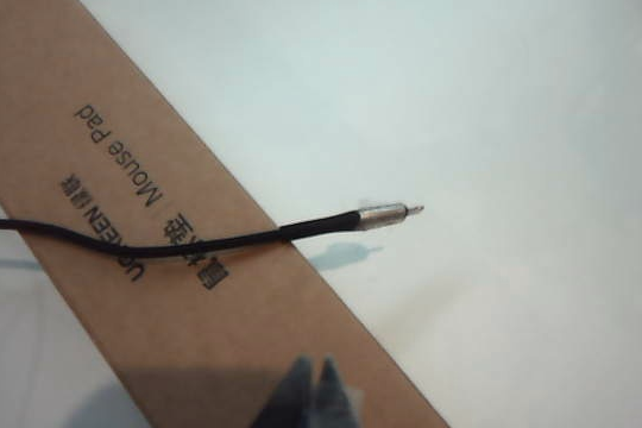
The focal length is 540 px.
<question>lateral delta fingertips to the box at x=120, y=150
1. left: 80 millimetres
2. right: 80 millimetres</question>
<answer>1</answer>
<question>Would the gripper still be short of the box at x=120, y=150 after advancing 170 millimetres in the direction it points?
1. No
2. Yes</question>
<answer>1</answer>
